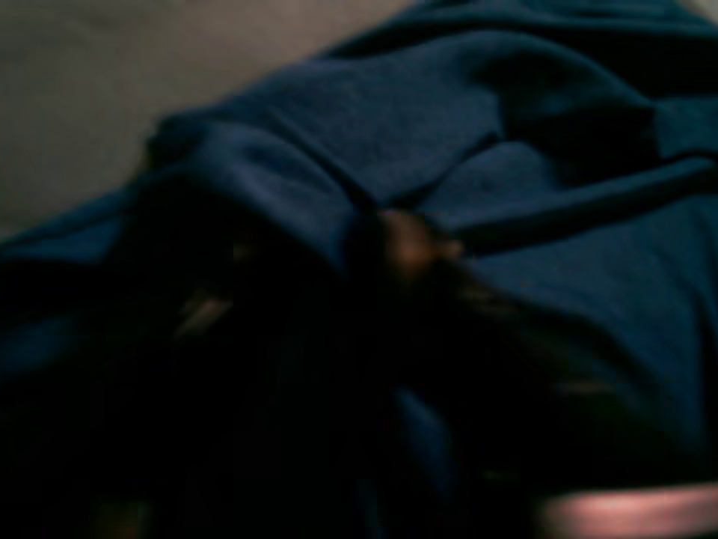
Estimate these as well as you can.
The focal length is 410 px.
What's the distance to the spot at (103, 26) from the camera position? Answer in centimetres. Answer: approximately 12.8 cm
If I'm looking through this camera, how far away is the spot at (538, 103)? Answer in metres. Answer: approximately 0.161 m
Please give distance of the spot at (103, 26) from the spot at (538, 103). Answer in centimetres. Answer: approximately 15.7 cm
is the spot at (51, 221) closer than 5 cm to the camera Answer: no
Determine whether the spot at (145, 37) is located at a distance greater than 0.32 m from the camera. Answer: no
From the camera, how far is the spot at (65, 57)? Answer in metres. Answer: approximately 0.122 m
